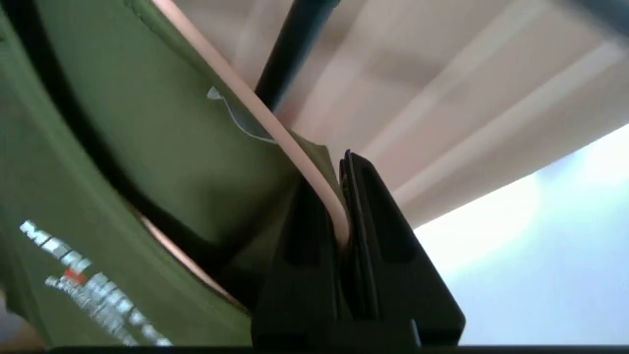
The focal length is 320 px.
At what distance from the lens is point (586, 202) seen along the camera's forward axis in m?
0.651

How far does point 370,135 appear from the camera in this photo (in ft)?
2.220

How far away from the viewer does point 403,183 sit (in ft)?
2.824

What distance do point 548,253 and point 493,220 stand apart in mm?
127

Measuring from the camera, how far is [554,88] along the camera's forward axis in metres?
0.547

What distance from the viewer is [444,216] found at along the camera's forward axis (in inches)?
34.12

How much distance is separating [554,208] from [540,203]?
0.029 meters

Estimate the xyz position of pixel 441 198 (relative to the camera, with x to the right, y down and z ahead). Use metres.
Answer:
(0.346, 0.057, 0.854)

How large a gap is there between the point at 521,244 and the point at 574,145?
24.4cm

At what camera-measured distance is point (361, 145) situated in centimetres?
71.1

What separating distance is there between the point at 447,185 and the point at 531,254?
0.240 meters

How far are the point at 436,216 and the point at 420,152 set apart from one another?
0.241m

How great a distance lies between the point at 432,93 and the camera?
22.62 inches

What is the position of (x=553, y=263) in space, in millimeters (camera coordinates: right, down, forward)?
(530, 189, 695)

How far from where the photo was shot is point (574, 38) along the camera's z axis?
46.9cm

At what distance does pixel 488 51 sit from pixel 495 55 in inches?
0.59

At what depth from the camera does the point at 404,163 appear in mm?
771

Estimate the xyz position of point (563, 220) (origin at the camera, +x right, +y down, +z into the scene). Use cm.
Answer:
(53.9, 9.4, 67.9)
